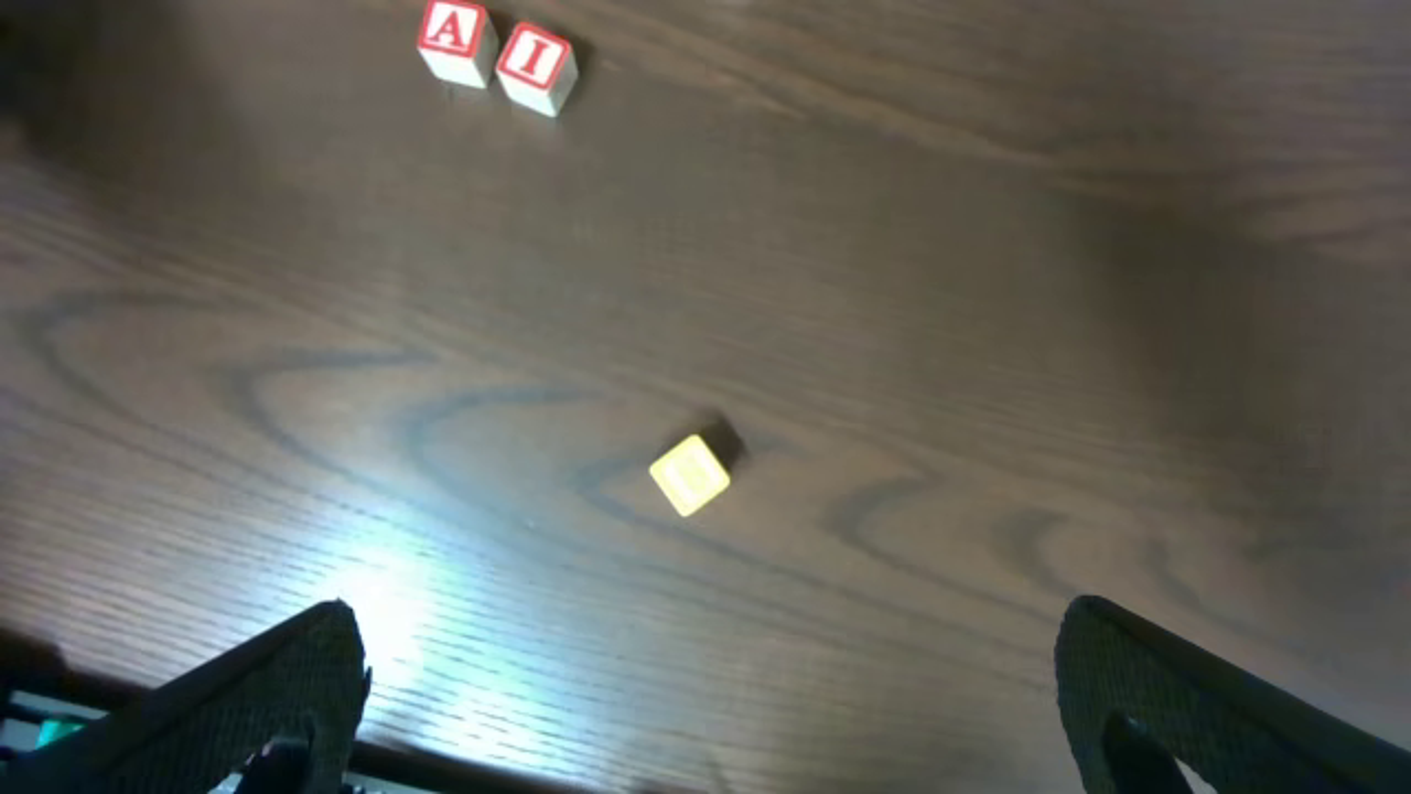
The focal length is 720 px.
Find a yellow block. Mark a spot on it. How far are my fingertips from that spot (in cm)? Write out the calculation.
Where the fingertips would meet: at (697, 656), depth ≈ 9.5 cm
Yellow block: at (688, 473), depth ≈ 35.3 cm
Forward = object depth − fingertip depth = 35.3 − 9.5 = 25.8 cm
Right of the fingertips ≈ -0.5 cm
Down from the fingertips ≈ 0.4 cm
Distance = √(forward² + right² + down²) = √(25.8² + (-0.5)² + 0.4²) = 25.8 cm
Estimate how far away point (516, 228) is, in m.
0.39
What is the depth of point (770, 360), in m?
0.39
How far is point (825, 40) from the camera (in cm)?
40.3
